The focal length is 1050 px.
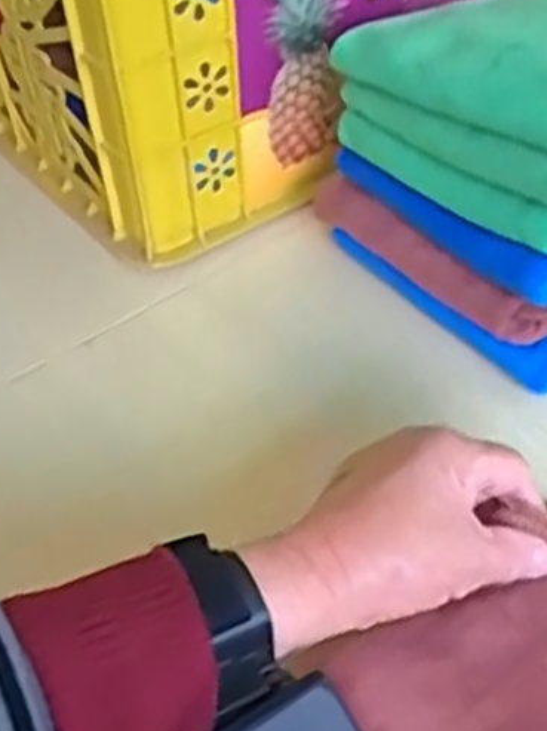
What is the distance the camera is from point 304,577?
0.39 m

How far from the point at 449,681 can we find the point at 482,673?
0.01m

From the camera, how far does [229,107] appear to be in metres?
0.63

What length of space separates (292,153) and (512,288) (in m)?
0.22

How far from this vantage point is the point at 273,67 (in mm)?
636

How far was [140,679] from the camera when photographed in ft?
1.20

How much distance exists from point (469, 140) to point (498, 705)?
0.26 metres

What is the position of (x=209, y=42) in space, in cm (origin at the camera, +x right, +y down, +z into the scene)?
(-3.7, -18.8, 59.8)

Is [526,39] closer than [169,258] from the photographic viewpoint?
Yes

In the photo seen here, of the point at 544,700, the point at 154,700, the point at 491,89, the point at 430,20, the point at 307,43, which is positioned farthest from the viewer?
the point at 307,43

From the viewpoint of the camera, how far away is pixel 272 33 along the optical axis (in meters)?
0.62

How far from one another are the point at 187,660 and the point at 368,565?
0.249ft

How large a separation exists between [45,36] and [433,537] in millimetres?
410

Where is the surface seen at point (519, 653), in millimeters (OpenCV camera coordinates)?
(97, 113, 432)

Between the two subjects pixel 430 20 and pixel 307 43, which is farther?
pixel 307 43

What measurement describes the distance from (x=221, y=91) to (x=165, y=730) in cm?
38.4

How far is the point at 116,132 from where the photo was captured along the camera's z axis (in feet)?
2.01

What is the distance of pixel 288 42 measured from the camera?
2.067ft

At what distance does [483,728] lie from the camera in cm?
40.4

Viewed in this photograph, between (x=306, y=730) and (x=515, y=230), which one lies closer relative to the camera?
(x=306, y=730)

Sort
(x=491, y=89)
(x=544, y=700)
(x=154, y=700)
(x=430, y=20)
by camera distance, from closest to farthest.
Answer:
(x=154, y=700)
(x=544, y=700)
(x=491, y=89)
(x=430, y=20)

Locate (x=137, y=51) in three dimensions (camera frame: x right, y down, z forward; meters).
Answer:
(-0.077, -0.177, 0.579)

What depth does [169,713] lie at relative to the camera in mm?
365
